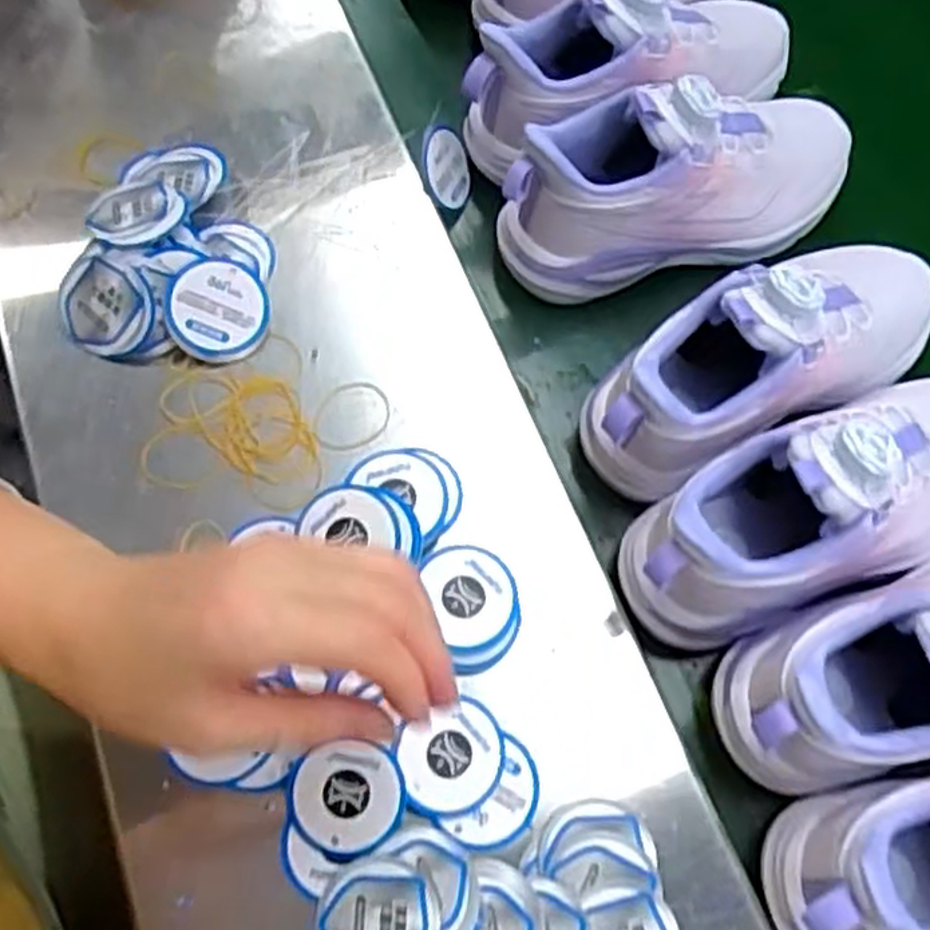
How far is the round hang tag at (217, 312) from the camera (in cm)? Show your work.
Edges: (164, 312), (270, 312)
True span parallel to the image plane ≈ 5.4 cm
Apparent span = 270 − 164 = 106 px
Focal length ≈ 920 px
Distance from the camera = focal length × true span / apparent span = 920 × 5.4 / 106 = 46.9 cm
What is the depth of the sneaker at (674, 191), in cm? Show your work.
Edges: (496, 224), (851, 135)
True span parallel to the image plane ≈ 20.5 cm
Apparent span = √((851 − 496)² + (224 − 135)²) = 366 px
Distance from the camera = focal length × true span / apparent span = 920 × 20.5 / 366 = 51.5 cm
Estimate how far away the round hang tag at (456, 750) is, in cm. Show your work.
Edges: (403, 790), (502, 736)
True span parallel to the image plane ≈ 4.9 cm
Apparent span = √((502 − 403)² + (790 − 736)²) = 113 px
Distance from the camera = focal length × true span / apparent span = 920 × 4.9 / 113 = 39.9 cm
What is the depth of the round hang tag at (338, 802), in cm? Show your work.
Edges: (344, 744), (344, 861)
True span parallel to the image plane ≈ 4.9 cm
Apparent span = 861 − 744 = 117 px
Distance from the camera = focal length × true span / apparent span = 920 × 4.9 / 117 = 38.5 cm
